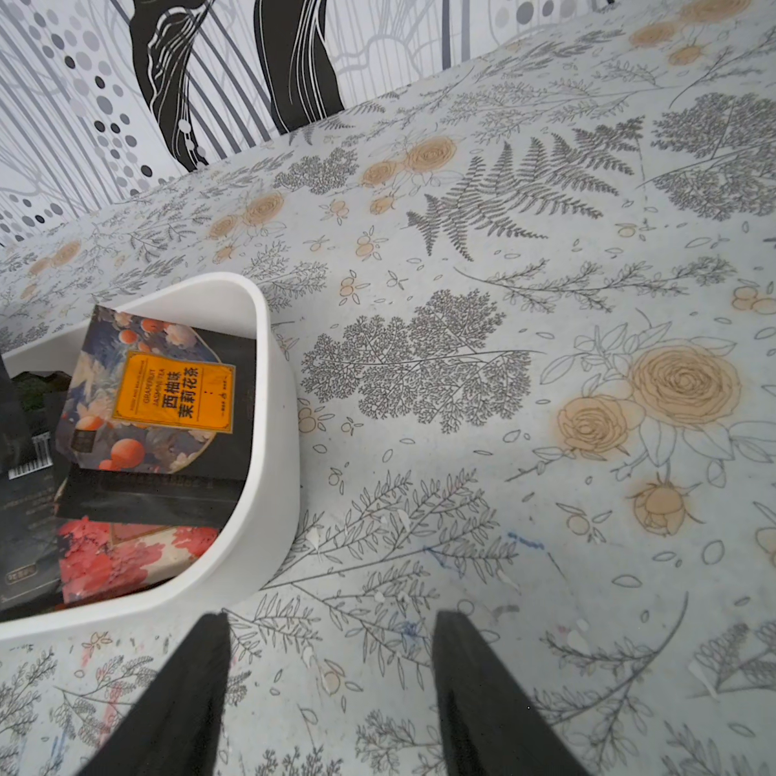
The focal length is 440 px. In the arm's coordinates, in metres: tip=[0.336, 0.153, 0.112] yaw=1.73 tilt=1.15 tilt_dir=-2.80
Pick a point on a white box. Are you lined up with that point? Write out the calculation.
White box: at (218, 300)
Spot straight below the gripper: (424, 683)
Gap right in the picture ~ -0.085 m
Gap up in the picture ~ 0.168 m
Picture right, in the arm's axes = (cos(yaw), sin(yaw)) = (cos(1.73), sin(1.73)) = (-0.159, 0.987)
Picture up, in the arm's axes = (-sin(yaw), cos(yaw)) = (-0.987, -0.159)
Move = gap right * picture right + gap up * picture up = -0.085 * (-0.159, 0.987) + 0.168 * (-0.987, -0.159) = (-0.152, -0.111) m
Target = tip + move = (0.336, 0.153) + (-0.152, -0.111) = (0.184, 0.042) m
Length of the move = sqrt((-0.152)**2 + (-0.111)**2) = 0.188 m
Lined up (within 0.02 m)? 0.188 >= 0.02, so no
